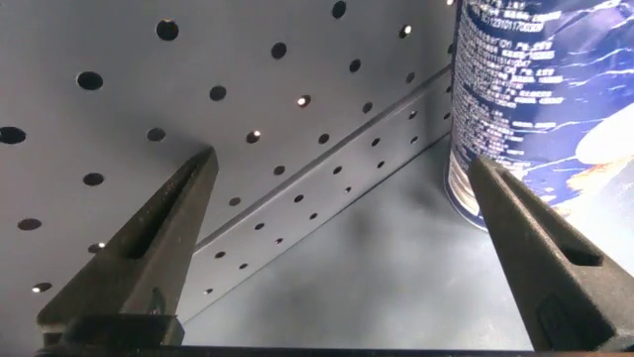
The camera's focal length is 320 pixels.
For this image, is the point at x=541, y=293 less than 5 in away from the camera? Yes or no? Yes.
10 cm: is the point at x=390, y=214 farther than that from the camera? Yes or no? Yes.
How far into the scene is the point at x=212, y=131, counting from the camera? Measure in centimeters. I'd estimate 11.9 cm.
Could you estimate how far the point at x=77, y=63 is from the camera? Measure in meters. Estimated at 0.084 m.
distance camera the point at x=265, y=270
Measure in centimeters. 19.5 cm, roughly.
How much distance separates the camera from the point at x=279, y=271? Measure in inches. Close to 7.6 in.
